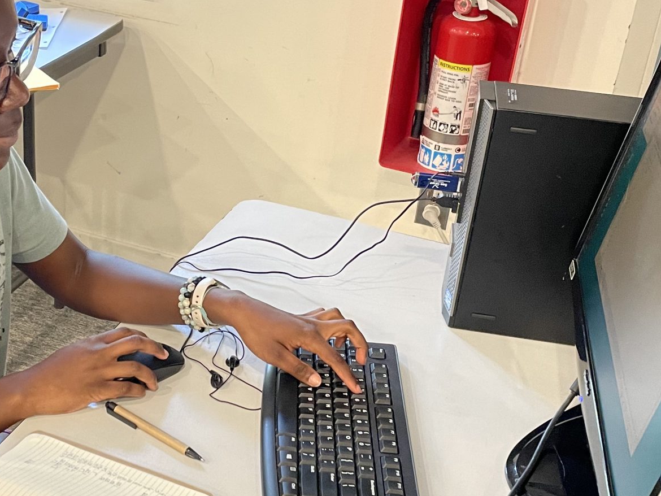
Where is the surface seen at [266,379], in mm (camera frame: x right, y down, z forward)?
(-72, 146, 1086)

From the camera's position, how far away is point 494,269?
4.09ft

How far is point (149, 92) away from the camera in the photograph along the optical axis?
2.31m

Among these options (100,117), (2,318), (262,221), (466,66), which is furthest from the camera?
(100,117)

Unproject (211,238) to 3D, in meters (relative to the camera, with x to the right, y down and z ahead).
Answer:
(-0.17, -0.01, 1.40)

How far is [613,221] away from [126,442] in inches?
21.6

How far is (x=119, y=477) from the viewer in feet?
2.94

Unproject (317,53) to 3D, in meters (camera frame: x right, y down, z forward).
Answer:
(-0.03, -0.41, 2.14)

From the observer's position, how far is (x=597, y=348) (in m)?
0.99

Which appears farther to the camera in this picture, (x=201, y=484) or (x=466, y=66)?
(x=466, y=66)

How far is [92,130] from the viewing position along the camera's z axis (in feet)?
7.92

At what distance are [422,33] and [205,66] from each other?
503 mm

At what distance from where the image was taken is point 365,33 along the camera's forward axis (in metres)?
2.09

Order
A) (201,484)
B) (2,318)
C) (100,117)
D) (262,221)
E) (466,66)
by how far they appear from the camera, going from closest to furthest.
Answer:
1. (201,484)
2. (2,318)
3. (262,221)
4. (466,66)
5. (100,117)

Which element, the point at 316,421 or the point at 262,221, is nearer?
the point at 316,421

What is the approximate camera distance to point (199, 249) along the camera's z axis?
4.47ft

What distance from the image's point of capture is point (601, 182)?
3.90 ft

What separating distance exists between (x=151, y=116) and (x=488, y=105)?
1.32 m

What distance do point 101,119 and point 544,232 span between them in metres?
1.45

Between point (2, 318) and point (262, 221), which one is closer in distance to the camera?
point (2, 318)

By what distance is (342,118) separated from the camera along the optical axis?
86.6 inches

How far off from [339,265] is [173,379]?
37 cm

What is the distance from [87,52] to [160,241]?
1.91 feet
